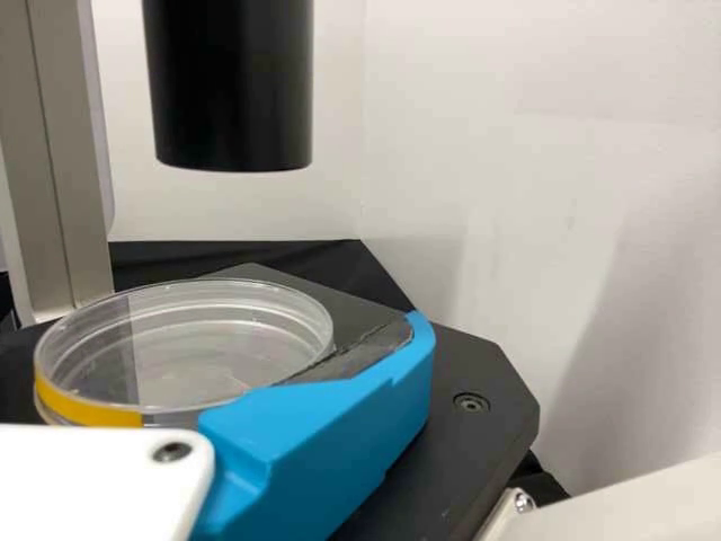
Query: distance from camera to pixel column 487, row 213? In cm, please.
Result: Around 51.3 cm.
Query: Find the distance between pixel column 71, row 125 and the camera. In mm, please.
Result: 232 mm from the camera.
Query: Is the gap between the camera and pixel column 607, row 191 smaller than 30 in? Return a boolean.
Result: true
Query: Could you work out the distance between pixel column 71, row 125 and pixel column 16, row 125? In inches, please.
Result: Somewhere around 0.9 in.
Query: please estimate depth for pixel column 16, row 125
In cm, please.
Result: The depth is 21.6 cm.
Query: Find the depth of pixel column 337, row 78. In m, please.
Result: I'd say 0.799 m.
